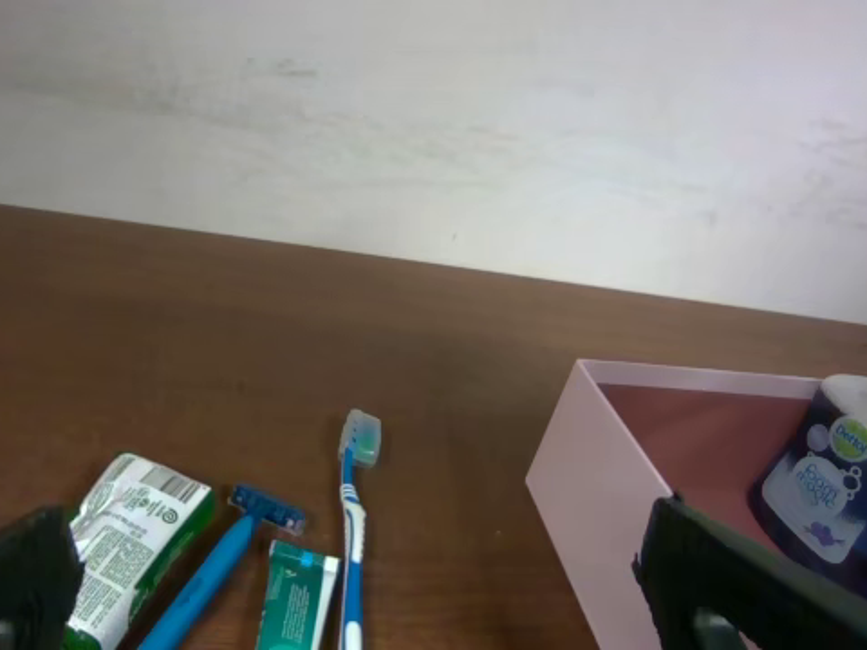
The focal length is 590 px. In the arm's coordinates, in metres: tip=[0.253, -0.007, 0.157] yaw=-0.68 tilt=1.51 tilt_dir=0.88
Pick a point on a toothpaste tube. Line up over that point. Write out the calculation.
Toothpaste tube: pixel (304, 571)
Spot straight below the gripper: below the image
Gap right in the image ~ -0.002 m
Gap up in the image ~ 0.113 m
Image right, in the arm's axes = (cos(yaw), sin(yaw)) = (cos(-0.68), sin(-0.68)) = (0.778, -0.629)
Image up, in the arm's axes = (-sin(yaw), cos(yaw)) = (0.629, 0.778)
Move = gap right * image right + gap up * image up = -0.002 * (0.778, -0.629) + 0.113 * (0.629, 0.778) = (0.070, 0.089) m
Goal = tip + move = (0.253, -0.007) + (0.070, 0.089) = (0.323, 0.082) m
Length of the move = sqrt(0.070**2 + 0.089**2) = 0.113 m
Lined up to begin with (within 0.02 m)? 0.113 >= 0.02, so no
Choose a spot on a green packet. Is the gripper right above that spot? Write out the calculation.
Green packet: pixel (149, 506)
Spot straight below the gripper: below the image
Gap right in the image ~ -0.075 m
Gap up in the image ~ 0.121 m
Image right, in the arm's axes = (cos(yaw), sin(yaw)) = (cos(-0.68), sin(-0.68)) = (0.778, -0.629)
Image up, in the arm's axes = (-sin(yaw), cos(yaw)) = (0.629, 0.778)
Move = gap right * image right + gap up * image up = -0.075 * (0.778, -0.629) + 0.121 * (0.629, 0.778) = (0.018, 0.141) m
Goal = tip + move = (0.253, -0.007) + (0.018, 0.141) = (0.271, 0.134) m
Length of the move = sqrt(0.018**2 + 0.141**2) = 0.142 m
Lined up (within 0.02 m)? 0.142 >= 0.02, so no
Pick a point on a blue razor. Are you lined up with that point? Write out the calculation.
Blue razor: pixel (264, 508)
Spot straight below the gripper: below the image
Gap right in the image ~ -0.026 m
Gap up in the image ~ 0.148 m
Image right, in the arm's axes = (cos(yaw), sin(yaw)) = (cos(-0.68), sin(-0.68)) = (0.778, -0.629)
Image up, in the arm's axes = (-sin(yaw), cos(yaw)) = (0.629, 0.778)
Move = gap right * image right + gap up * image up = -0.026 * (0.778, -0.629) + 0.148 * (0.629, 0.778) = (0.073, 0.131) m
Goal = tip + move = (0.253, -0.007) + (0.073, 0.131) = (0.326, 0.124) m
Length of the move = sqrt(0.073**2 + 0.131**2) = 0.150 m
Lined up (within 0.02 m)? 0.150 >= 0.02, so no
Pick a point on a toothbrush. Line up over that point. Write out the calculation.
Toothbrush: pixel (360, 436)
Spot straight below the gripper: below the image
Gap right in the image ~ 0.023 m
Gap up in the image ~ 0.210 m
Image right, in the arm's axes = (cos(yaw), sin(yaw)) = (cos(-0.68), sin(-0.68)) = (0.778, -0.629)
Image up, in the arm's axes = (-sin(yaw), cos(yaw)) = (0.629, 0.778)
Move = gap right * image right + gap up * image up = 0.023 * (0.778, -0.629) + 0.210 * (0.629, 0.778) = (0.150, 0.149) m
Goal = tip + move = (0.253, -0.007) + (0.150, 0.149) = (0.403, 0.142) m
Length of the move = sqrt(0.150**2 + 0.149**2) = 0.211 m
Lined up to begin with (within 0.02 m)? 0.211 >= 0.02, so no
